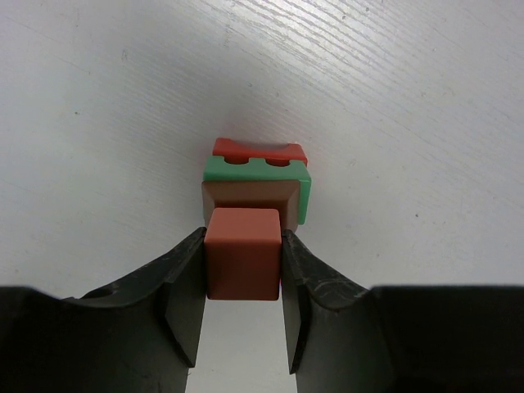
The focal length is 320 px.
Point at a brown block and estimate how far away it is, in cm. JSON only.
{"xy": [279, 196], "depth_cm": 15.7}
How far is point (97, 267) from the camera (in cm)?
27.2
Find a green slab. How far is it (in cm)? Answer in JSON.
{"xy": [257, 169], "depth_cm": 17.7}
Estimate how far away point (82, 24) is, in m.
0.189
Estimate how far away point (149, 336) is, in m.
0.068
